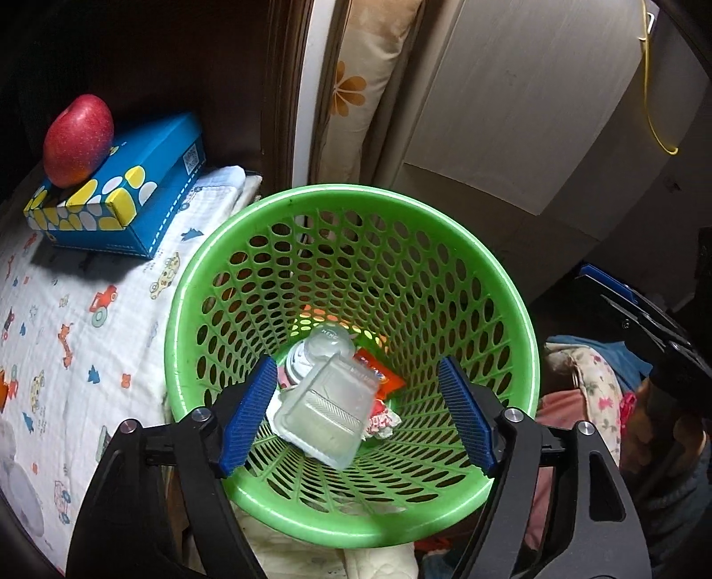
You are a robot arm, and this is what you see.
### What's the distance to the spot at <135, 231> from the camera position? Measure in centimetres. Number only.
17.7

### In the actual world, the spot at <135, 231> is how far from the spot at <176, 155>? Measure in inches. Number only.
3.5

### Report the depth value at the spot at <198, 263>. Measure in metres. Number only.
0.161

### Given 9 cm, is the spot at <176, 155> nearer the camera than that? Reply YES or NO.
NO

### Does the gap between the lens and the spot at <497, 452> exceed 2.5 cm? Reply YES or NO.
YES

